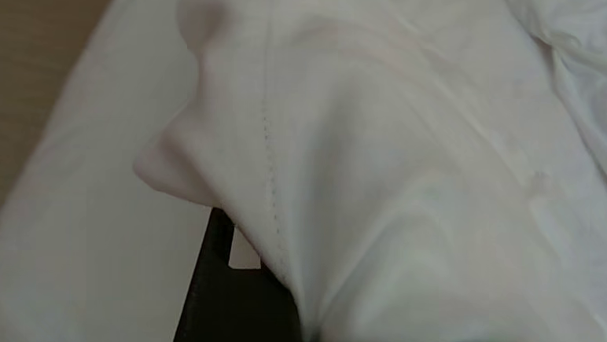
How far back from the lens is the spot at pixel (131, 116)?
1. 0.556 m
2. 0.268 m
1. 0.556 m
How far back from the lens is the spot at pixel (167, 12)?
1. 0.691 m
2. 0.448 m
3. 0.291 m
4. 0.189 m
1. 0.691 m
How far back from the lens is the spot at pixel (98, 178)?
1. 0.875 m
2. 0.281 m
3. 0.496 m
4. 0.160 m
3. 0.496 m
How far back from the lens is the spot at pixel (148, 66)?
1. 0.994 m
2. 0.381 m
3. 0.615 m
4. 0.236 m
3. 0.615 m
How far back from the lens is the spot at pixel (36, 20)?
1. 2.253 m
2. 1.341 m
2. 1.341 m
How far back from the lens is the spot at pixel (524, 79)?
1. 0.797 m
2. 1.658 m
1. 0.797 m
